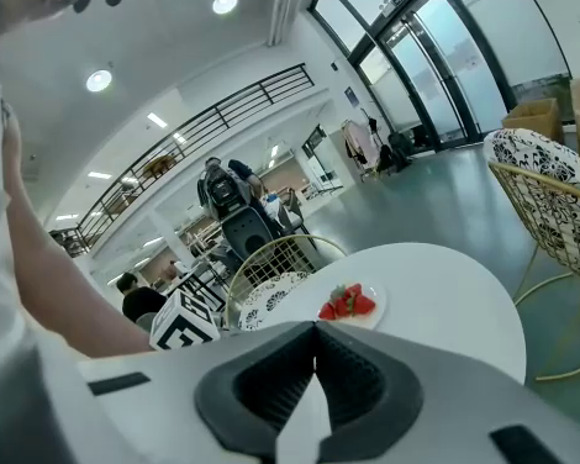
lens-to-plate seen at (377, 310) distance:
0.9 ft
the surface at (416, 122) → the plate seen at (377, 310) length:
13.5 ft
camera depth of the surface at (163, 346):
0.6 ft
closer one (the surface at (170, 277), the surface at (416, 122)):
the surface at (170, 277)
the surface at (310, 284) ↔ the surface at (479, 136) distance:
11.8 ft
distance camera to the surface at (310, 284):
1.6 ft
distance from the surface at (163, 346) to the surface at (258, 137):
15.9 ft
